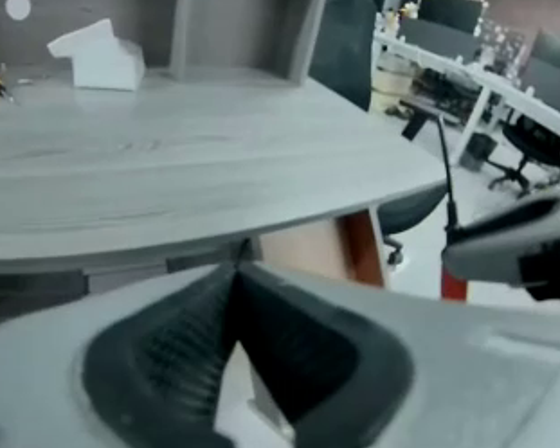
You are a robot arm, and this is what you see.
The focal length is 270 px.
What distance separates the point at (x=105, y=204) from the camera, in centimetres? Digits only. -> 19.7
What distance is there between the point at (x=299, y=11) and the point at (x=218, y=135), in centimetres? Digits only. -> 37.8
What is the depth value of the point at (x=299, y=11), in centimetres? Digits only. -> 45.1
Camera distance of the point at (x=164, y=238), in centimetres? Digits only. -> 19.8
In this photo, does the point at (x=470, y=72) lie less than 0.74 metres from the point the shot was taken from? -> No.
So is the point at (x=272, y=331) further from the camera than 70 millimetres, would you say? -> Yes.
